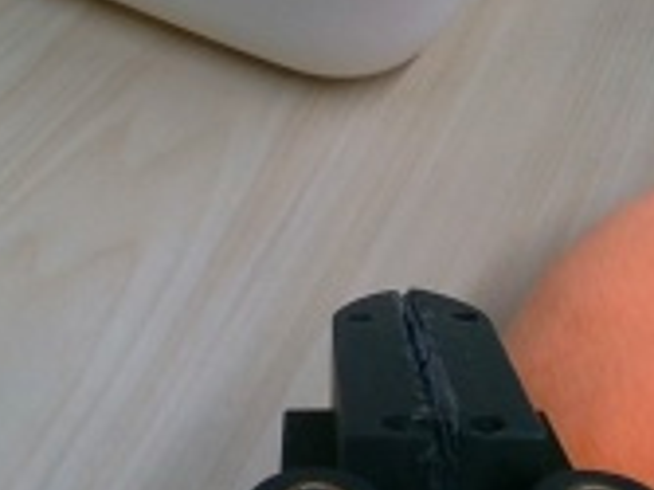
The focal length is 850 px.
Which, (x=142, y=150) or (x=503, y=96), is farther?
(x=503, y=96)

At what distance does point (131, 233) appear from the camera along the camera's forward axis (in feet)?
0.645

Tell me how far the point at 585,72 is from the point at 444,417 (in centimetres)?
18.1

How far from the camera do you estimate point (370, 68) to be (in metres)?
0.220

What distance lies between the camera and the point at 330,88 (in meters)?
0.228

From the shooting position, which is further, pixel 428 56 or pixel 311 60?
pixel 428 56

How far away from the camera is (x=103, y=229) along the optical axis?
197 mm

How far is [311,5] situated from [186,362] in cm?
8.8

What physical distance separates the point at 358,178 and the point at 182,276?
0.167 feet

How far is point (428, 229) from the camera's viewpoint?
204mm

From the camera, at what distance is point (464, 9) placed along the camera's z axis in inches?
9.88

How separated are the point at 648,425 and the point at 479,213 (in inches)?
3.71

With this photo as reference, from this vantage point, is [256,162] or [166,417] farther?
[256,162]

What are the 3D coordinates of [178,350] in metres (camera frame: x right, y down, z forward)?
(-0.032, 0.023, 0.180)

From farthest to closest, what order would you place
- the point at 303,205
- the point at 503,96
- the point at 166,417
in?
the point at 503,96, the point at 303,205, the point at 166,417

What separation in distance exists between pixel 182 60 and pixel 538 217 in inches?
4.01

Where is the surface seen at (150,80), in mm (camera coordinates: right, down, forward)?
(-46, -43, 225)

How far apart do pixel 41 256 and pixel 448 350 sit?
0.125m

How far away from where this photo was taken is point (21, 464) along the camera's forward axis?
16.3 cm

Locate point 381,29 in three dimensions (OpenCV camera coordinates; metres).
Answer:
(0.013, -0.052, 0.208)

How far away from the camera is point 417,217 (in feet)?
0.676

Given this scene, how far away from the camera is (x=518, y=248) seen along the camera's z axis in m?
0.203

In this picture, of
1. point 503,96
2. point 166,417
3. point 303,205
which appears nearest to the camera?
point 166,417
